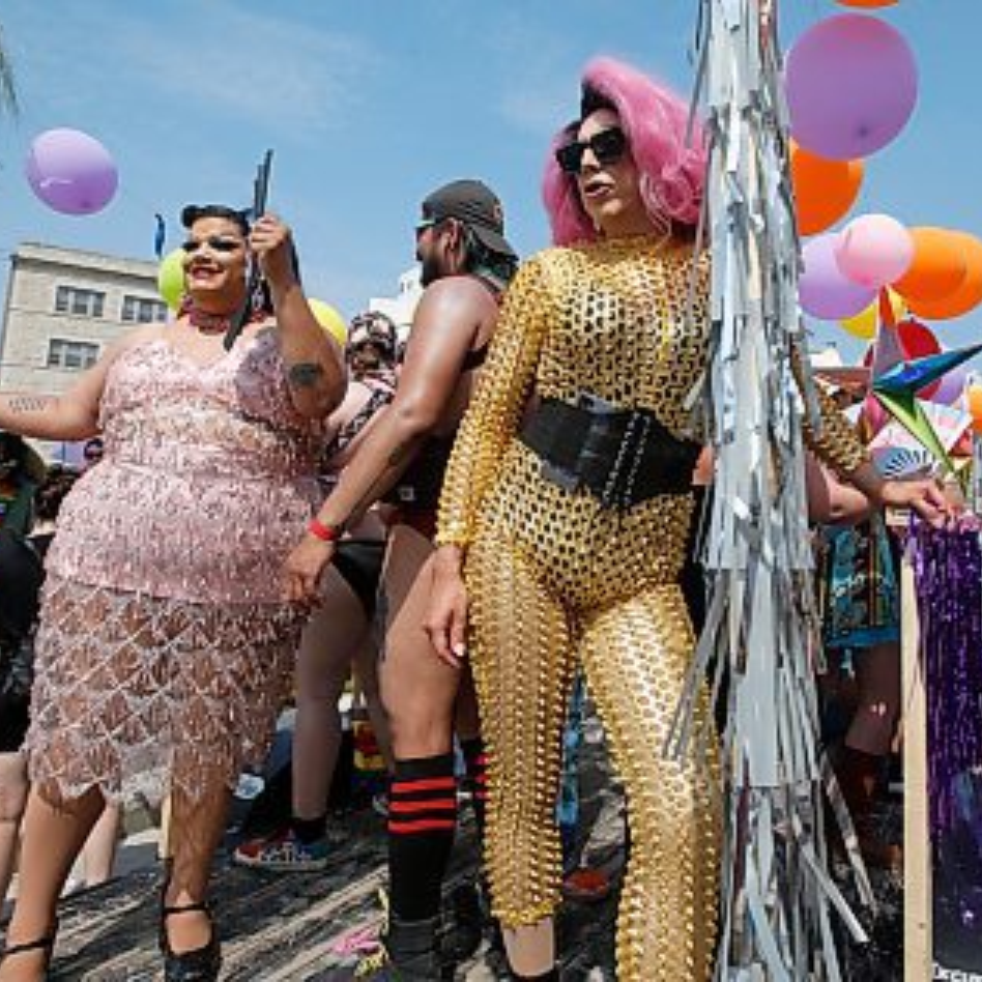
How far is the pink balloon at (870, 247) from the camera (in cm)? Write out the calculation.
Edge pixels: (835, 252), (914, 252)
Actual size: about 30.9 cm
Apparent size = 914 - 835 = 79 px
Focal length: about 900 px
Depth = focal length * actual size / apparent size = 900 * 30.9 / 79 = 352.0 cm
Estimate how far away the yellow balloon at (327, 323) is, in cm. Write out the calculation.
Edge pixels: (311, 298), (345, 348)
Actual size: about 32.2 cm
Apparent size = sqrt((345 - 311)^2 + (348 - 298)^2) = 60 px
Depth = focal length * actual size / apparent size = 900 * 32.2 / 60 = 483.0 cm
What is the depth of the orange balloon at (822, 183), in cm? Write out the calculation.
Edge pixels: (807, 150), (807, 236)
Actual size: about 32.6 cm
Apparent size = 236 - 150 = 86 px
Depth = focal length * actual size / apparent size = 900 * 32.6 / 86 = 341.2 cm
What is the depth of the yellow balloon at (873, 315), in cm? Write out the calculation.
Edge pixels: (845, 331), (903, 299)
Actual size: about 35.3 cm
Apparent size = sqrt((903 - 845)^2 + (331 - 299)^2) = 66 px
Depth = focal length * actual size / apparent size = 900 * 35.3 / 66 = 481.4 cm
